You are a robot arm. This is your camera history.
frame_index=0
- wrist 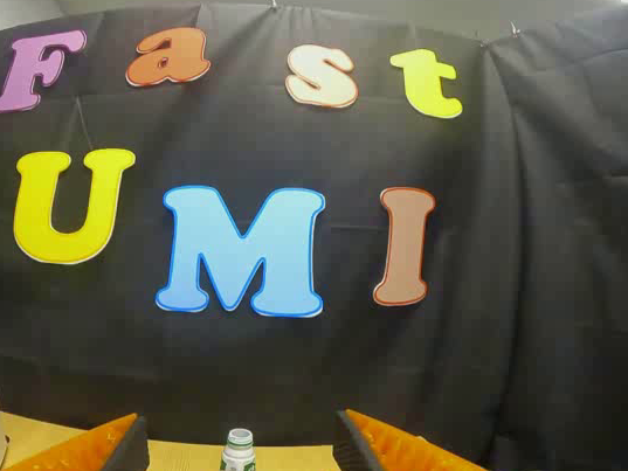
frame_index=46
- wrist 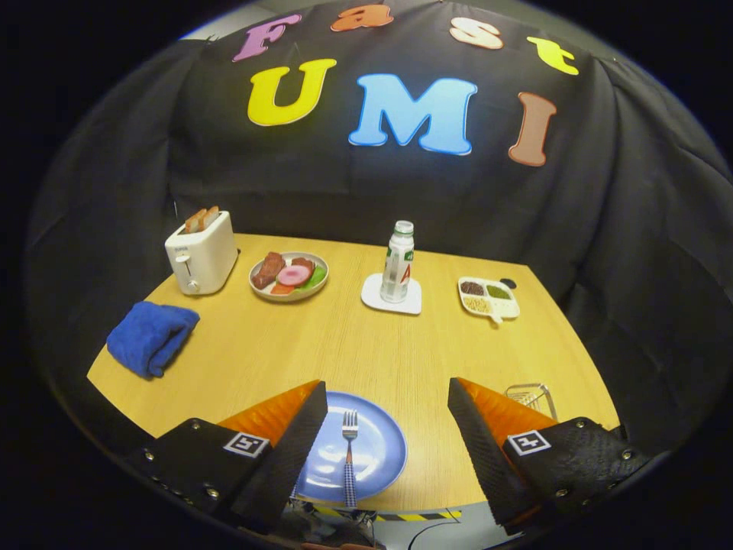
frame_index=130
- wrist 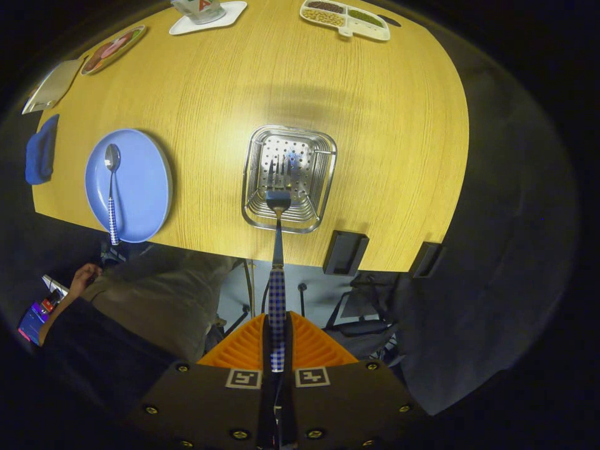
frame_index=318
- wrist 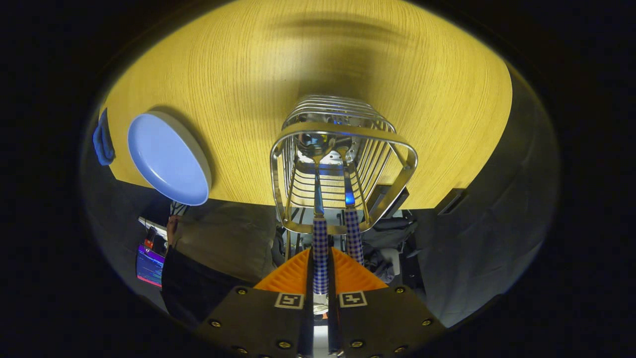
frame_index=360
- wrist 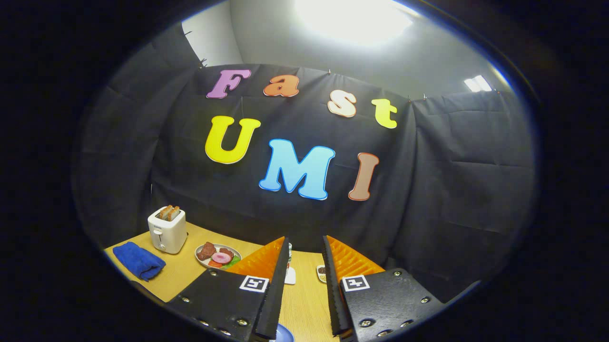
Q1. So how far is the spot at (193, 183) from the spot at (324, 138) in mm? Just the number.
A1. 721

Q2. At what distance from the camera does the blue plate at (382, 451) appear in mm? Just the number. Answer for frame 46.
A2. 236

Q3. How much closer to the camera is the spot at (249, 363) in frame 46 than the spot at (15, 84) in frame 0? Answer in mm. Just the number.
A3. 291

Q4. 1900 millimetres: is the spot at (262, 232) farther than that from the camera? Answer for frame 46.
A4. no

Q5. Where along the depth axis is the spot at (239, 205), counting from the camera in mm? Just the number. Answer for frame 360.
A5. 688

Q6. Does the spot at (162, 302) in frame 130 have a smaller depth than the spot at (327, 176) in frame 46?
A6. yes

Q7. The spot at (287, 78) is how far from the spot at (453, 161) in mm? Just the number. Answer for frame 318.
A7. 293

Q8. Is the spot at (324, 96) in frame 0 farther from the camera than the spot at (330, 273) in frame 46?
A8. yes

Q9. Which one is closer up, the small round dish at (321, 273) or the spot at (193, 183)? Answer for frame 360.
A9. small round dish at (321, 273)

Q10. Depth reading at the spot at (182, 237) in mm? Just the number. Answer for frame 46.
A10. 424

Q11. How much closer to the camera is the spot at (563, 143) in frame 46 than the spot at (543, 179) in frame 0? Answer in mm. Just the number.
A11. 349

